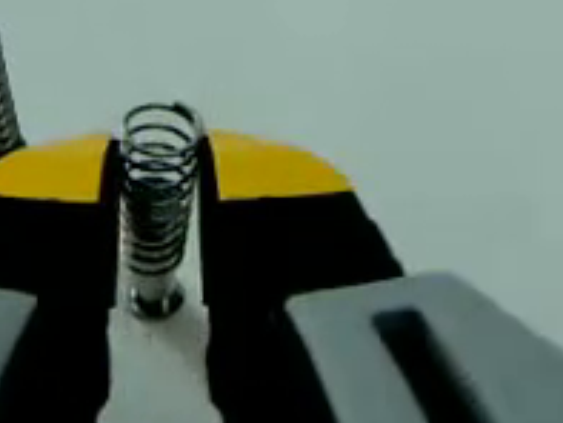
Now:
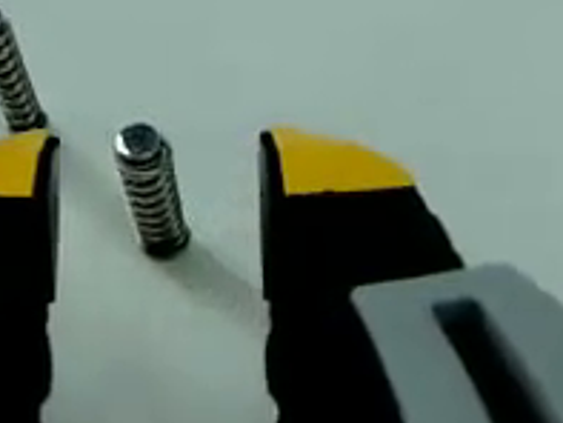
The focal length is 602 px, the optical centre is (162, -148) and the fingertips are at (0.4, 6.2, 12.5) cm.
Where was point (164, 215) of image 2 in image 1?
[166, 264]
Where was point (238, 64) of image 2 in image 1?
[222, 92]
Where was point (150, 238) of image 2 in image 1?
[141, 291]
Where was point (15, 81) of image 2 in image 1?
out of view
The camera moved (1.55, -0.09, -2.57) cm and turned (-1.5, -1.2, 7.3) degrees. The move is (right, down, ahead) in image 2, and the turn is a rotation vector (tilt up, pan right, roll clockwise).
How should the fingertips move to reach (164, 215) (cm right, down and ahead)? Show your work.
In image 1: (166, 264)
Lens distortion: too large to triangulate
Estimated depth ~ 15.1 cm
Right of the camera ~ 0.1 cm
Down from the camera ~ 10.5 cm
Offset = (right, down, depth) - fingertips = (0.1, 10.5, 15.1) - (0.4, 6.2, 12.5) = (-0.3, 4.3, 2.6) cm
If I closed now, would that point be between the fingertips? no
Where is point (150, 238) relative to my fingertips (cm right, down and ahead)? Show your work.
In image 1: (141, 291)
Lens distortion: too large to triangulate
Estimated depth ~ 15.7 cm
Right of the camera ~ -0.4 cm
Down from the camera ~ 11.8 cm
Offset = (right, down, depth) - fingertips = (-0.4, 11.8, 15.7) - (0.4, 6.2, 12.5) = (-0.8, 5.6, 3.2) cm
If I closed now, would that point be between the fingertips? no
